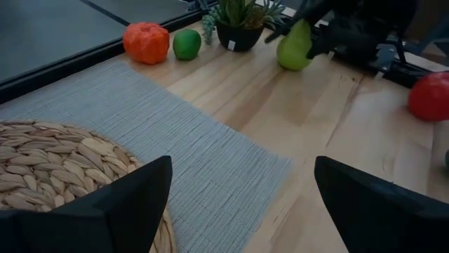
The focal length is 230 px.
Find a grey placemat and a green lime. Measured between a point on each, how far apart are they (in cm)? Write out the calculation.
Grey placemat: pixel (106, 100), depth ≈ 33.7 cm
Green lime: pixel (187, 38), depth ≈ 41.0 cm
Difference across the image ≈ 16.3 cm
Depth difference = 41.0 − 33.7 = 7.3 cm
Distance = √(difference across the image² + depth difference²) = √(16.3² + 7.3²) = 17.9 cm
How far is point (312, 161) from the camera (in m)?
0.309
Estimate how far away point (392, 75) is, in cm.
47.0
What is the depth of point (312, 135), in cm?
34.2
